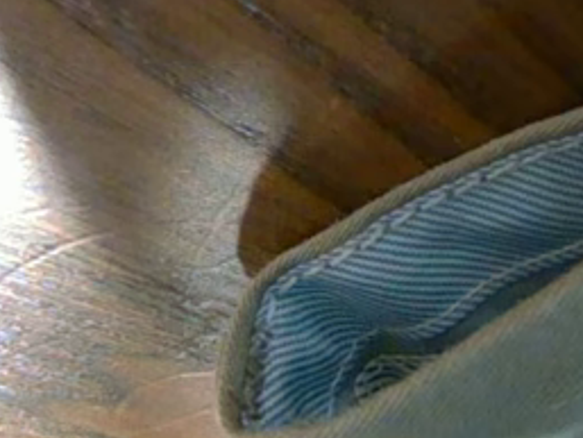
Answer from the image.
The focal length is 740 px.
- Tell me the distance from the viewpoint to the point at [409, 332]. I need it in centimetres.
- 7.9 cm
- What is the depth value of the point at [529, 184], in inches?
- 2.6 in
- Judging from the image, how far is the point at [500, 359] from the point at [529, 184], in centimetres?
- 1.8 cm
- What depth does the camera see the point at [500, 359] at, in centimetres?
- 7.1 cm
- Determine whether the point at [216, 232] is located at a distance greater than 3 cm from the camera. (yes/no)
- Yes
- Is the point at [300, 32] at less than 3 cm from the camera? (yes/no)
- No
